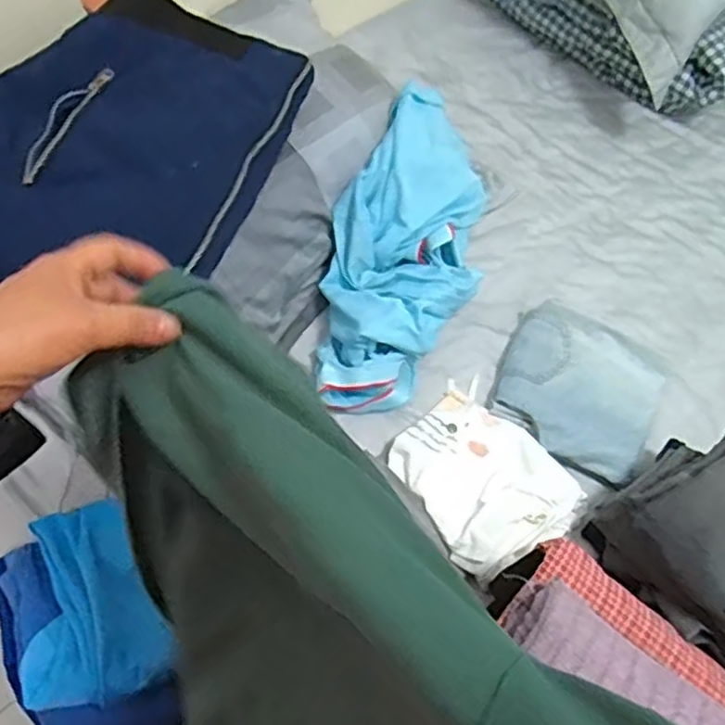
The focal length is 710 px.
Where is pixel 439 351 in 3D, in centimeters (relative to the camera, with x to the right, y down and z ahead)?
(9.9, -1.4, 90.7)

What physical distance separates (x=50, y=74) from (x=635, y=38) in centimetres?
80.1

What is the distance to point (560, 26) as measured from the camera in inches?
48.20

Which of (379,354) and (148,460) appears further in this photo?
(379,354)

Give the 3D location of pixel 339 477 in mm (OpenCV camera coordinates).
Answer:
(-10, 52, 317)

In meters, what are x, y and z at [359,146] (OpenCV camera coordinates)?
(-0.004, -0.279, 0.919)

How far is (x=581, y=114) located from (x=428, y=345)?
0.58 meters

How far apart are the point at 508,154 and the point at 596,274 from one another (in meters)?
0.24

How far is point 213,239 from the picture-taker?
0.71 metres

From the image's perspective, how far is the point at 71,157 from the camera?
675mm

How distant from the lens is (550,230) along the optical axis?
102.7 centimetres

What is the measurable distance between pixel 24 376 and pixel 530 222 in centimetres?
82.2

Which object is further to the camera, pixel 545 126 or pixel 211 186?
pixel 545 126

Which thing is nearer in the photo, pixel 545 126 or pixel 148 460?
pixel 148 460

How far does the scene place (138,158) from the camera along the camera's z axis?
2.244ft

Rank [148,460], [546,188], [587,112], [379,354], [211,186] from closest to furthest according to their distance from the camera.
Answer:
[148,460]
[211,186]
[379,354]
[546,188]
[587,112]

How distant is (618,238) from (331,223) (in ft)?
1.42

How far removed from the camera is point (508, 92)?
1.19 metres

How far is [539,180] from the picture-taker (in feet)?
3.53

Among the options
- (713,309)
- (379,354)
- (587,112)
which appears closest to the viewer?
(379,354)

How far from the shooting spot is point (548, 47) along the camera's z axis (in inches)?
49.66

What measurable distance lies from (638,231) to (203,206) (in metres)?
0.66

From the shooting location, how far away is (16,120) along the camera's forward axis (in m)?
0.69
